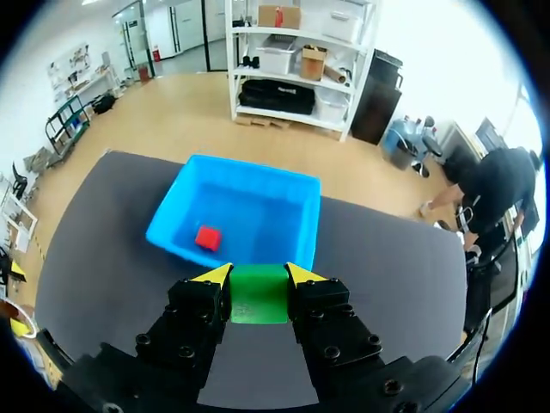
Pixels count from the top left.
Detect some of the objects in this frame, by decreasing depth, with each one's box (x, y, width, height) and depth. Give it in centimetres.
trash bin: [138, 64, 12, 20]; 260.6 cm
white metal shelf: [236, 105, 109, 27]; 152.9 cm
black bag: [239, 79, 76, 35]; 147.6 cm
trash bin: [380, 119, 35, 42]; 136.5 cm
clear plastic storage box: [315, 87, 34, 36]; 135.5 cm
trash bin: [390, 139, 28, 31]; 132.2 cm
black cabinet: [351, 77, 50, 68]; 123.5 cm
white metal shelf: [233, 68, 121, 27]; 115.9 cm
clear plastic storage box: [257, 34, 39, 41]; 105.5 cm
cardboard box: [300, 45, 27, 36]; 98.7 cm
blue plastic bin: [146, 155, 175, 115]; 32.2 cm
red cube: [195, 225, 27, 27]; 26.1 cm

